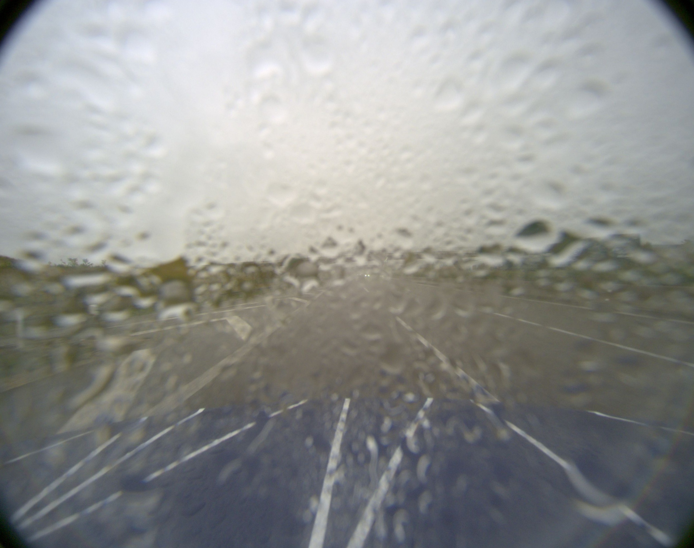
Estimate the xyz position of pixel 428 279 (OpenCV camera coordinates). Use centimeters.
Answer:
(1018, 38, 3080)

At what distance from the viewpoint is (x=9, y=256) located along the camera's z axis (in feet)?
169

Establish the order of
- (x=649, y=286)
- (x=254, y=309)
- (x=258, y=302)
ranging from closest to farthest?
1. (x=649, y=286)
2. (x=254, y=309)
3. (x=258, y=302)

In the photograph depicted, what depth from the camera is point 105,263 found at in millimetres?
54056

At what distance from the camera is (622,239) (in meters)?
19.0

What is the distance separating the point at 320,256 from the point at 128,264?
47003mm

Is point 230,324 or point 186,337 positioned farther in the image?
point 230,324

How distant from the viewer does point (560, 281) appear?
11.9m

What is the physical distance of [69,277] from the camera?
37887 millimetres

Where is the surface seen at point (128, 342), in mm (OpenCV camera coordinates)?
(-6250, 1875, 6933)

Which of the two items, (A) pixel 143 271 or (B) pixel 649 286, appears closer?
(B) pixel 649 286

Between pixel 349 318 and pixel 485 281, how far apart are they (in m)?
13.5

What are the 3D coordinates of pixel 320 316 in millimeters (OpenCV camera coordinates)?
(-1143, 1624, 10012)

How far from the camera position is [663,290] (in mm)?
7812

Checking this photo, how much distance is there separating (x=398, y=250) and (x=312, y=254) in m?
26.4

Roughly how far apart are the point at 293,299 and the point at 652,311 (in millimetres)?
16585

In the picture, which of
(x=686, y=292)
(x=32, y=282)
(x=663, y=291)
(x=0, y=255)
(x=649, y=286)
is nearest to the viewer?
(x=686, y=292)

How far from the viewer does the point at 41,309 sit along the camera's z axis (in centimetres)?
1693

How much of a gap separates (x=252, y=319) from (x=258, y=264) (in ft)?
203

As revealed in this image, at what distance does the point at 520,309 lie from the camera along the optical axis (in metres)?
9.58

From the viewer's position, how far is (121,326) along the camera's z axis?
10485mm

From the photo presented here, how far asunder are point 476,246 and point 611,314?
6831 centimetres
